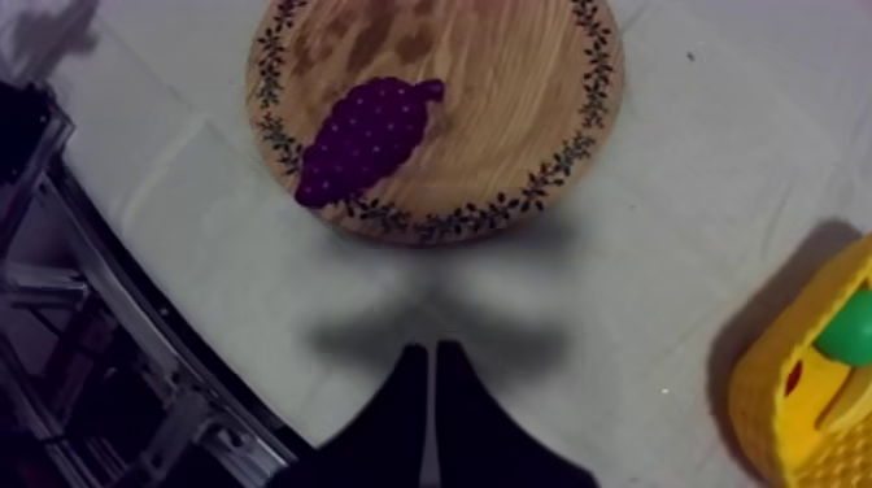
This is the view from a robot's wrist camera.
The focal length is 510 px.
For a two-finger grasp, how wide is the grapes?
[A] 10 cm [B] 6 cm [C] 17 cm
B
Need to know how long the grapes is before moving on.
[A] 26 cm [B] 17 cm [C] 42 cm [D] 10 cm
D
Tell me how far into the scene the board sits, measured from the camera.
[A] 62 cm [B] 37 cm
B
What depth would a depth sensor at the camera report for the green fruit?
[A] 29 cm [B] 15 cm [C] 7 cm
A
